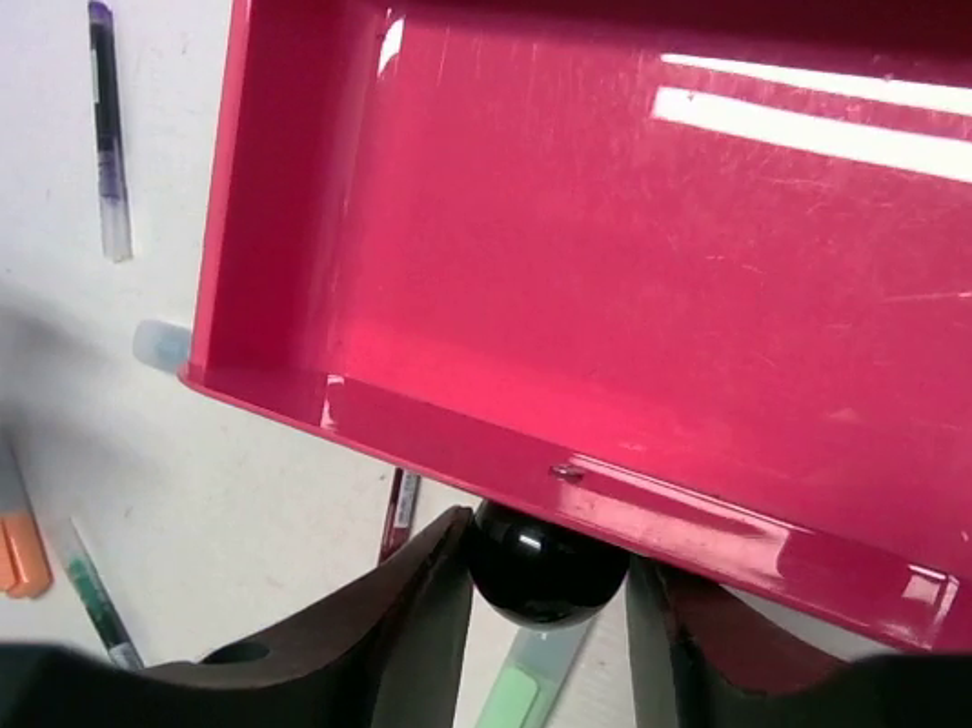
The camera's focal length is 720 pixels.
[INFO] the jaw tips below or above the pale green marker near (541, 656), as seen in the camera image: above
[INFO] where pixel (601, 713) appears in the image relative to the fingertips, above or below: below
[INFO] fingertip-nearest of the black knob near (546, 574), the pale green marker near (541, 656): the black knob
